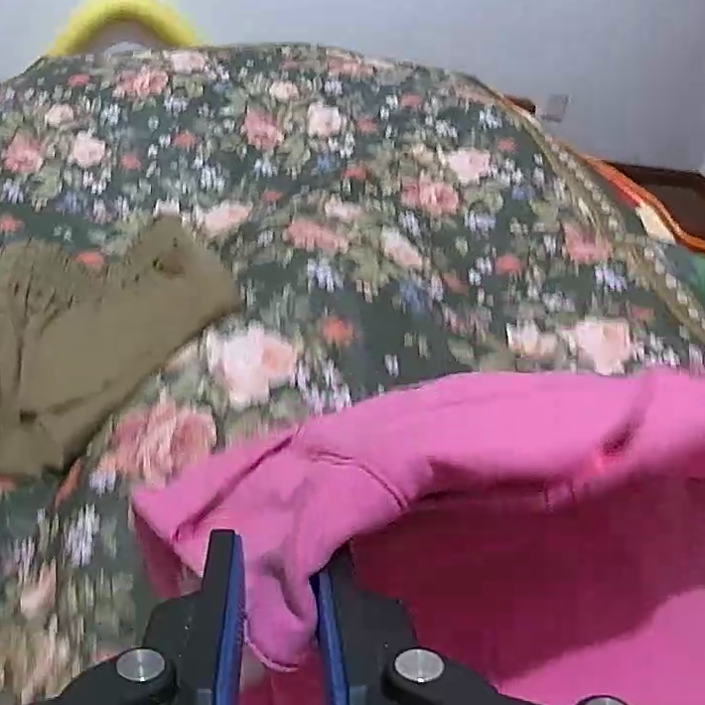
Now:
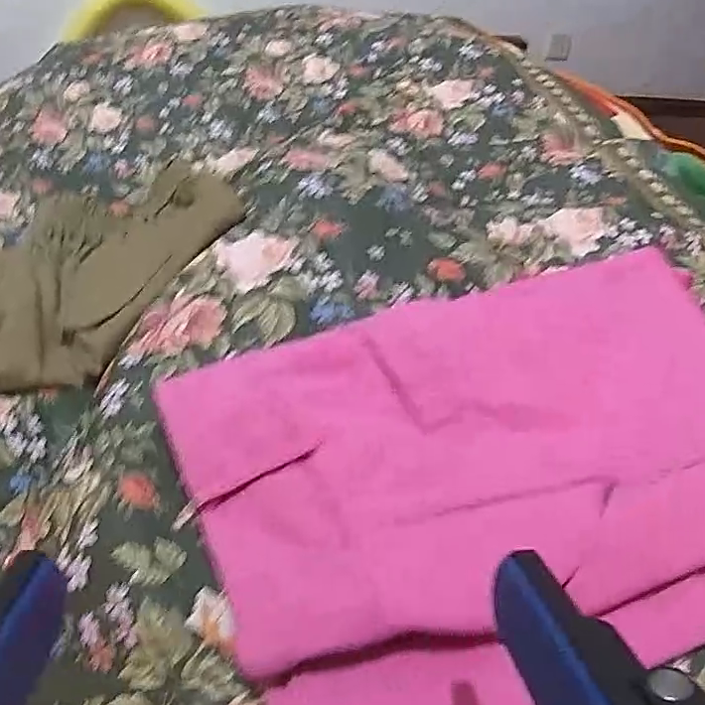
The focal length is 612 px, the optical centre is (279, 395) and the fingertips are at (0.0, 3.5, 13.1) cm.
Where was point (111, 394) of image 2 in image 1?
[80, 527]
